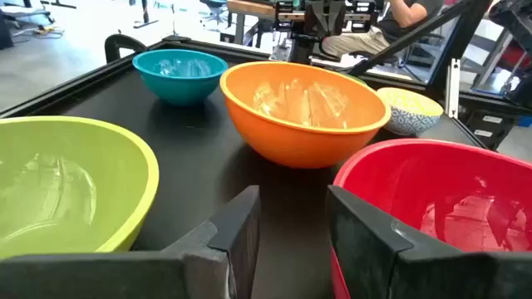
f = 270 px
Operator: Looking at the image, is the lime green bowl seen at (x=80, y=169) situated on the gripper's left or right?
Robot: left
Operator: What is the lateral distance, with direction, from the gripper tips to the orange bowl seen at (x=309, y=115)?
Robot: 5.6 cm right
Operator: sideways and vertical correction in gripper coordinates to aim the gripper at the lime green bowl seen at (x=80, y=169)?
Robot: 19.4 cm left; 4.9 cm down
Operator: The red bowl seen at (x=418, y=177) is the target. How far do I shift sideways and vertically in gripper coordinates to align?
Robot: 13.8 cm right; 5.9 cm down
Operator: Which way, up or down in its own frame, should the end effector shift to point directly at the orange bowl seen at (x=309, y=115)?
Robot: down
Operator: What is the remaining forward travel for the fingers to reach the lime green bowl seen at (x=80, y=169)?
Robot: 14.1 cm
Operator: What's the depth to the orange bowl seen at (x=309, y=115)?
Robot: 44.7 cm
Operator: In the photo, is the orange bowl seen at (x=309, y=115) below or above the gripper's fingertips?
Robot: above
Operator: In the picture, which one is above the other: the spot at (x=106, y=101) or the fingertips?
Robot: the spot at (x=106, y=101)
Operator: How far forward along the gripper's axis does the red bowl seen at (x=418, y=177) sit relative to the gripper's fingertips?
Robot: 14.6 cm
